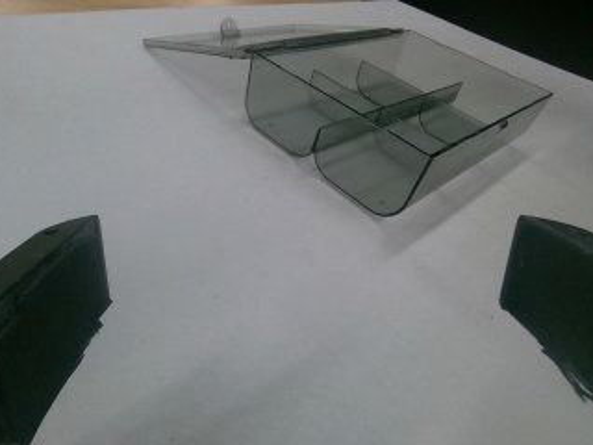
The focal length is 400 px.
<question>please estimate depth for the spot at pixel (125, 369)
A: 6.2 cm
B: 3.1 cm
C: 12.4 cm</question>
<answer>C: 12.4 cm</answer>
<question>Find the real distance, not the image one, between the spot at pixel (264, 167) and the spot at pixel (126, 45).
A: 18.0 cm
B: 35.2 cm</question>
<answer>A: 18.0 cm</answer>
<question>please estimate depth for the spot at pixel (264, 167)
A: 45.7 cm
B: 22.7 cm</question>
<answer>B: 22.7 cm</answer>
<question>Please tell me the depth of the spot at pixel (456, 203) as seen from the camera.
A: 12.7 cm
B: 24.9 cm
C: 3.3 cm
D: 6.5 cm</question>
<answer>B: 24.9 cm</answer>
